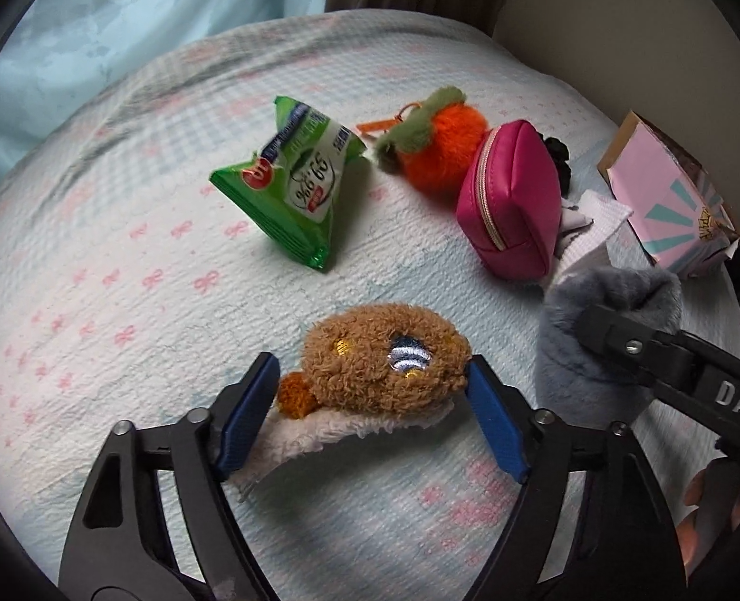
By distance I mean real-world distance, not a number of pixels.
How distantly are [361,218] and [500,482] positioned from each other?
6.61 inches

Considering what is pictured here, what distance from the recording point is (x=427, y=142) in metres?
0.157

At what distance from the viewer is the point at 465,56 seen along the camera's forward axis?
0.381 metres

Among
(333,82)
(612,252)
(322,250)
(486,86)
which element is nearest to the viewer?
(322,250)

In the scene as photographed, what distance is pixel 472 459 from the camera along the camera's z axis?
11.8cm

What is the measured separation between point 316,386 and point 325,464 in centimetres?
4.7

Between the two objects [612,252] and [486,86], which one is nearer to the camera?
[612,252]

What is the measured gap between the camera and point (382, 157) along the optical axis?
19.3 centimetres

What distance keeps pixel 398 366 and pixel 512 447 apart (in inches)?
1.81

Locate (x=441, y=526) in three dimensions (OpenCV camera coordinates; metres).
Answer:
(0.032, 0.104, 0.102)

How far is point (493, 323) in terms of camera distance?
0.155 m

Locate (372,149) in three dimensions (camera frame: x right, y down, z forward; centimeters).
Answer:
(0.2, -11.7, 20.7)

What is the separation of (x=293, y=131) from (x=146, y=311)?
0.415ft

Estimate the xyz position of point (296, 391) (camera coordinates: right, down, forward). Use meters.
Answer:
(-0.025, 0.032, 0.096)

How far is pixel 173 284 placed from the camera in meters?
0.139

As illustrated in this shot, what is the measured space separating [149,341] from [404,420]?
0.433 ft

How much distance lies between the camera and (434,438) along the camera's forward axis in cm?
12.2

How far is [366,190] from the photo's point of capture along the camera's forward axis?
186 millimetres

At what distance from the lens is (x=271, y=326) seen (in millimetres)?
137

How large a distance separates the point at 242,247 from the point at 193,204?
0.194 feet

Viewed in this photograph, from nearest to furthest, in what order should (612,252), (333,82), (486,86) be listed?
(612,252)
(333,82)
(486,86)

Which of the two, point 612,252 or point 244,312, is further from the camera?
point 612,252
